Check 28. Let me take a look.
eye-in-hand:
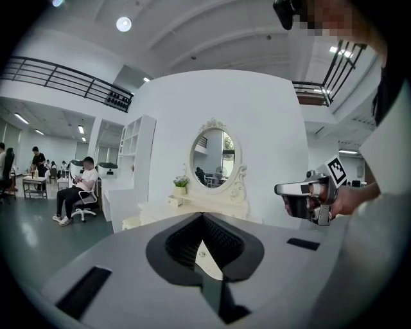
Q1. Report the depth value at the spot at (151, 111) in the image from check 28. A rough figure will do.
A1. ~1.7 m

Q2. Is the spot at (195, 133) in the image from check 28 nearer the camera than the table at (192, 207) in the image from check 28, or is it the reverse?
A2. the table at (192, 207) in the image from check 28

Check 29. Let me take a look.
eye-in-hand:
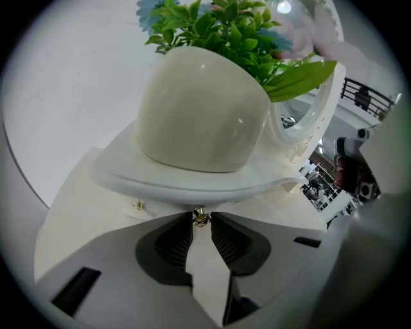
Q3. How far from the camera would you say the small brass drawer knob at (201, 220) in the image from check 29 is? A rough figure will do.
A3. ~0.1 m

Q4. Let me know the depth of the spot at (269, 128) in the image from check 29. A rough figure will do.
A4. ~0.2 m

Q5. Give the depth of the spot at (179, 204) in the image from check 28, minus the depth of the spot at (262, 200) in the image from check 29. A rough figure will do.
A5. 0.6 m

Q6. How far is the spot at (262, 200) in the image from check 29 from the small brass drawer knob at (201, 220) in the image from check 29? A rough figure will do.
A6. ~0.2 m

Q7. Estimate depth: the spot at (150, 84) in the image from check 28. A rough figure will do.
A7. ~2.0 m

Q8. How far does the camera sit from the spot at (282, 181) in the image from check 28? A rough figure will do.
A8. ~0.6 m

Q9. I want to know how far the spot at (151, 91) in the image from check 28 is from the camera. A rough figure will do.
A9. ~1.9 m

